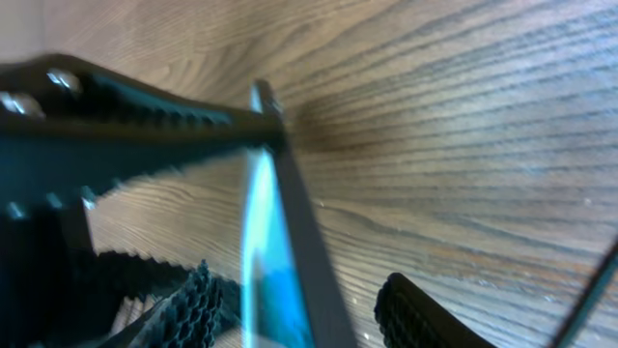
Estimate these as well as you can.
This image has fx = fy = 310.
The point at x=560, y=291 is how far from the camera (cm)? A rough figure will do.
14 cm
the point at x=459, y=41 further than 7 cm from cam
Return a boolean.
true
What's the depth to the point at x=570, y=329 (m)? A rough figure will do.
0.13 m
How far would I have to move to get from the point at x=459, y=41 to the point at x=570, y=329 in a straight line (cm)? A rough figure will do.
14 cm
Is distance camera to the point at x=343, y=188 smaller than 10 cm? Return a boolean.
false
